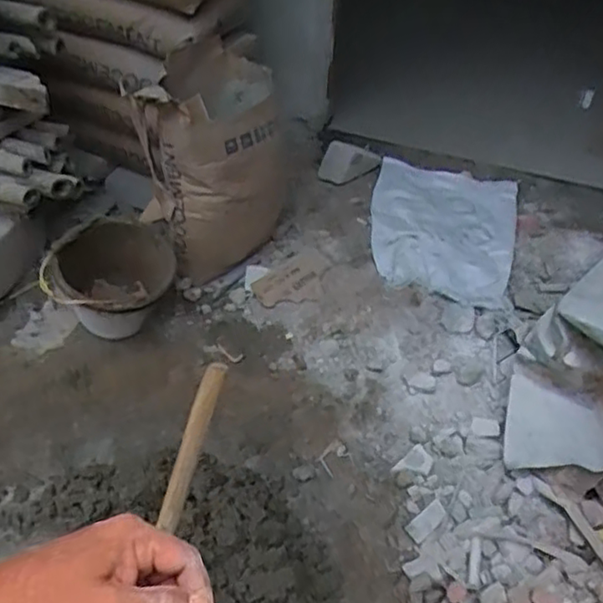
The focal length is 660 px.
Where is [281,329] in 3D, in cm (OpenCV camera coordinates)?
(-5.1, 7.3, 168.5)

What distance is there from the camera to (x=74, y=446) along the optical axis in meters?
1.480

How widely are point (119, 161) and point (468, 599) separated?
53.83 inches

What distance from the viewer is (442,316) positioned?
164.3 centimetres

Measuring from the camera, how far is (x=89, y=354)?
1.607 meters

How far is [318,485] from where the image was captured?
4.671ft

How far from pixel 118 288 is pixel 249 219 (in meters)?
0.367

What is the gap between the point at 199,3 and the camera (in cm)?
163.0

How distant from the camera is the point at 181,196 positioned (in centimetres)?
156.5

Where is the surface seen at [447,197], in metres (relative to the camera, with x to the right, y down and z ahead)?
(0.443, -0.315, 2.001)

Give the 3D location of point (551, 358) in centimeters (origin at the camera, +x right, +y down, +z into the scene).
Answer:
(55.1, 12.5, 144.8)

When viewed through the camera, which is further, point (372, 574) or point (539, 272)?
point (539, 272)

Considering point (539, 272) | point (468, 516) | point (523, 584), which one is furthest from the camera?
point (539, 272)

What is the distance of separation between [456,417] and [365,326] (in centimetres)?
31.5

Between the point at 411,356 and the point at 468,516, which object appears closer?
the point at 468,516

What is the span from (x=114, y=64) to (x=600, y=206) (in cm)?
141.7

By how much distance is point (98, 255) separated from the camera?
152.0 centimetres

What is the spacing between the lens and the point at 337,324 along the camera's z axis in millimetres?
1679

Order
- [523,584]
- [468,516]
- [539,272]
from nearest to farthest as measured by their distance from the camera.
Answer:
[523,584] → [468,516] → [539,272]

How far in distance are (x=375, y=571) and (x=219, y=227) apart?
86.7 cm

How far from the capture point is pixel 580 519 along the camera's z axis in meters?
1.303

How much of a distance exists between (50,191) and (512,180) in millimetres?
1359

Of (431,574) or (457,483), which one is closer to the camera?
(431,574)
